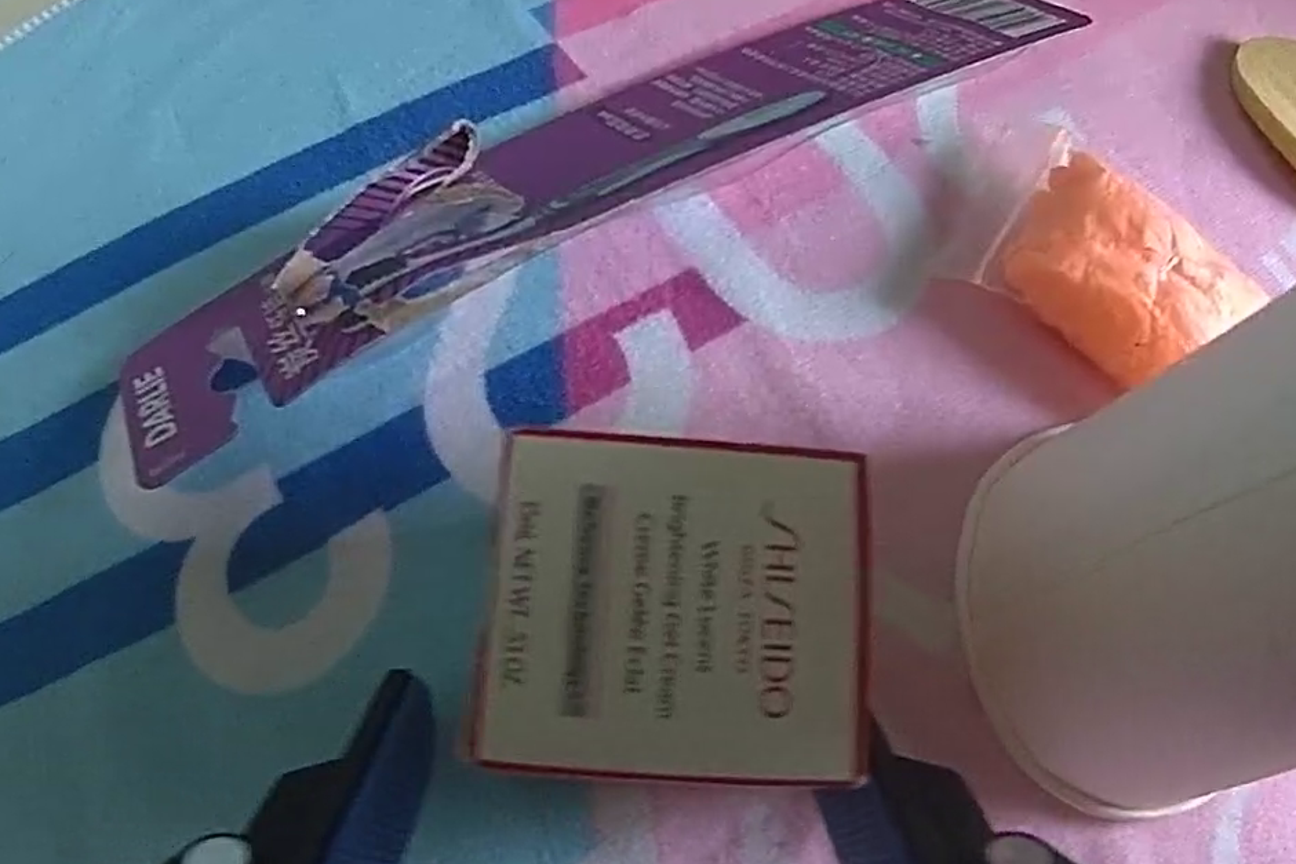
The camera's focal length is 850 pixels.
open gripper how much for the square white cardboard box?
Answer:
1.7 in
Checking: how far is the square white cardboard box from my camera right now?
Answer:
3.6 in
